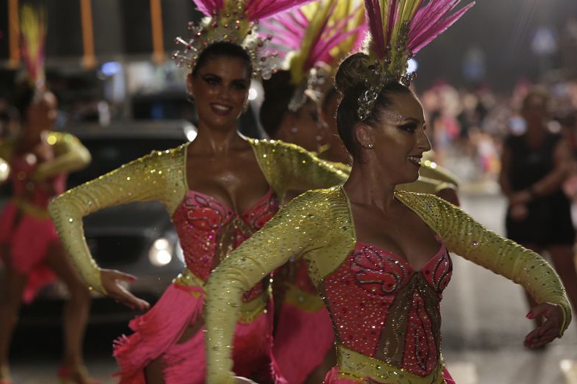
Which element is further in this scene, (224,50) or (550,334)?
(224,50)

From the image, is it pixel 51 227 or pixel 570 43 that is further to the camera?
pixel 570 43

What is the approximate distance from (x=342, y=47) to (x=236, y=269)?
317cm

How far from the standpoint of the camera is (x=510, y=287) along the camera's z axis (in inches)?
526

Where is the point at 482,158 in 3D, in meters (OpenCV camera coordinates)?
(4.49, -0.78, 28.61)

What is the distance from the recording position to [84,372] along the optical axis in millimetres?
8759

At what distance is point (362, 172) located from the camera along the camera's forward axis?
3.85 m

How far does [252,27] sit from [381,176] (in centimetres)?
136

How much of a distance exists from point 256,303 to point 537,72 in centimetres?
5343

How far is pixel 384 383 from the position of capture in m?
3.72

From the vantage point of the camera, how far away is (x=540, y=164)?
10194 millimetres

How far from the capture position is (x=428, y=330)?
12.5ft

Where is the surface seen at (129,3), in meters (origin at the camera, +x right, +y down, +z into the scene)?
(-3.36, -3.99, 26.24)

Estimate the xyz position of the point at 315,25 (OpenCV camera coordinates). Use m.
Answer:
(0.13, -0.81, 6.07)

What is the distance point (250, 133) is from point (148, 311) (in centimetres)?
603

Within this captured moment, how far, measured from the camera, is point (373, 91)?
382 cm

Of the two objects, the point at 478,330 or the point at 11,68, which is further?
the point at 11,68

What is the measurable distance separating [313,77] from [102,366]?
13.6 feet

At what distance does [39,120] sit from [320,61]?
3.37m

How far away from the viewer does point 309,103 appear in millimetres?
6080

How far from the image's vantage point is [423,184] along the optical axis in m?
5.67

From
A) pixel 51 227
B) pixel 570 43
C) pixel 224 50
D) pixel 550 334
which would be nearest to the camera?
pixel 550 334

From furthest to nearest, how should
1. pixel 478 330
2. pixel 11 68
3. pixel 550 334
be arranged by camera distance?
pixel 11 68 → pixel 478 330 → pixel 550 334
